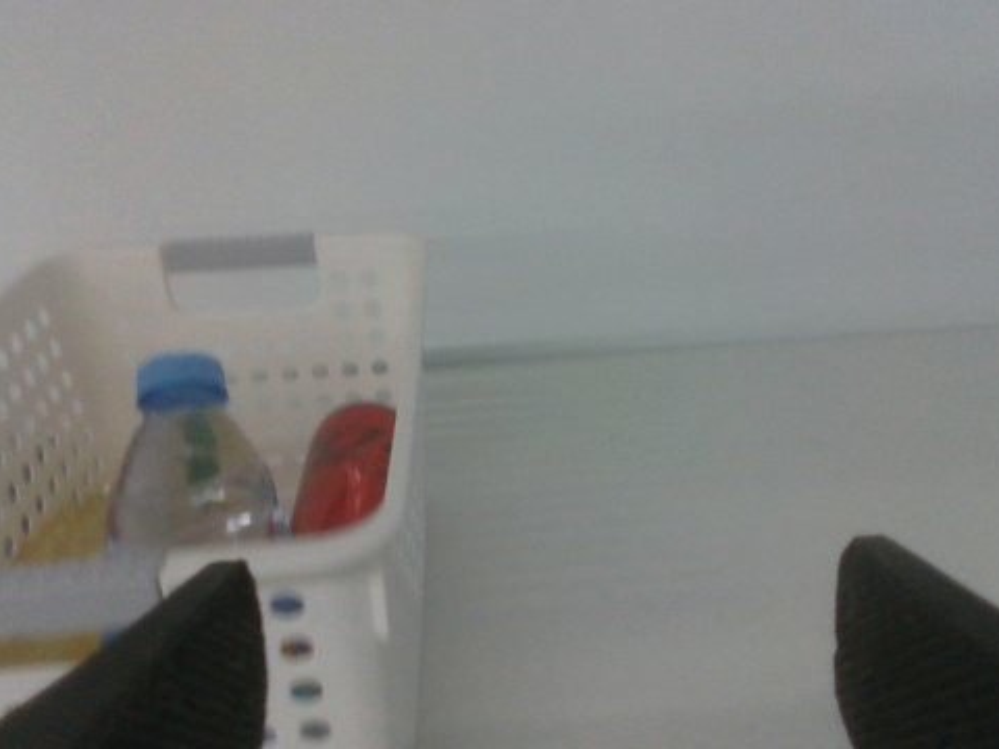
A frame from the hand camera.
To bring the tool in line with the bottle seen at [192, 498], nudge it left.
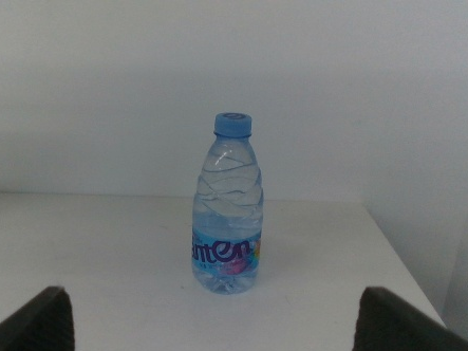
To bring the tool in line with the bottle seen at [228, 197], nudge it right.
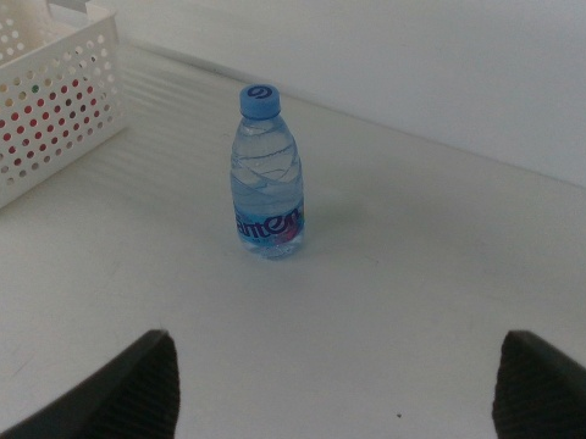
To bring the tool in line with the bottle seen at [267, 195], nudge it left.
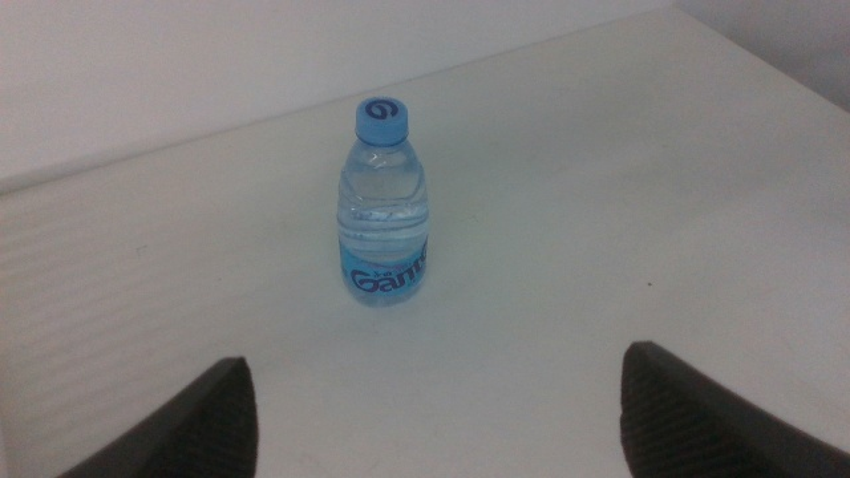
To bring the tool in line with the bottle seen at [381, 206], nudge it left.
